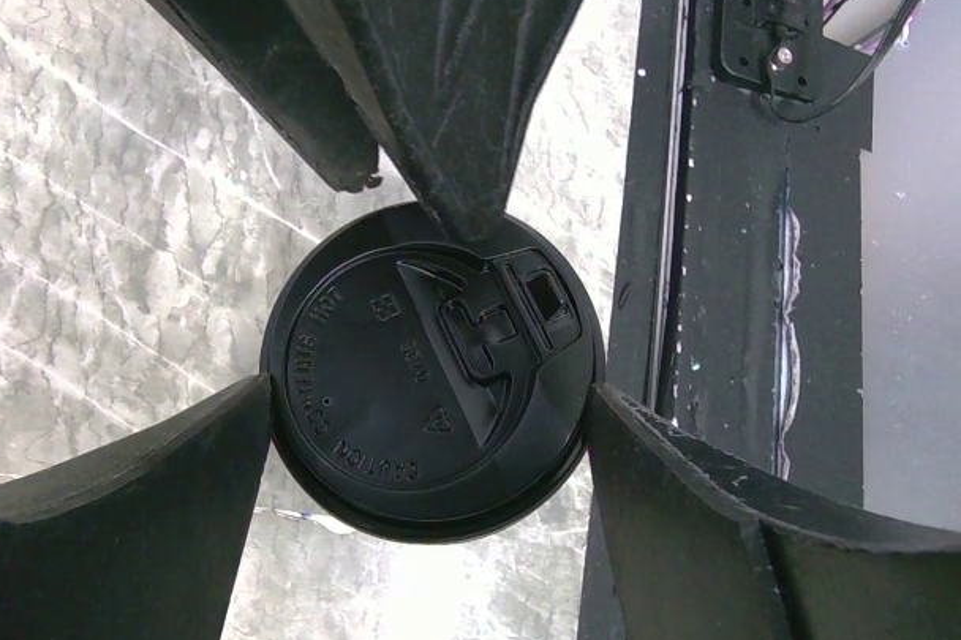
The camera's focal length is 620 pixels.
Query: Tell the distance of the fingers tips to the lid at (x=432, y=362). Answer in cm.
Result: Looks like 0.8 centimetres.
